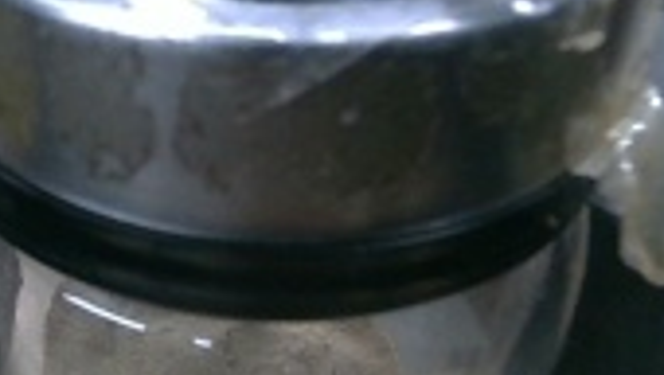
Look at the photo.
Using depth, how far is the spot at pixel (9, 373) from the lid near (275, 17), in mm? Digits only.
41
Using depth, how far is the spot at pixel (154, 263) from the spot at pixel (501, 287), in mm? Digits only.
27
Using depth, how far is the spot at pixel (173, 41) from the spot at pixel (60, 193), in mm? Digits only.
15
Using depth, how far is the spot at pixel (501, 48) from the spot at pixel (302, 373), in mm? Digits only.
27
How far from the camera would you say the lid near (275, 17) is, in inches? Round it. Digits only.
2
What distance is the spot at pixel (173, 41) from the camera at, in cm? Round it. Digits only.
5
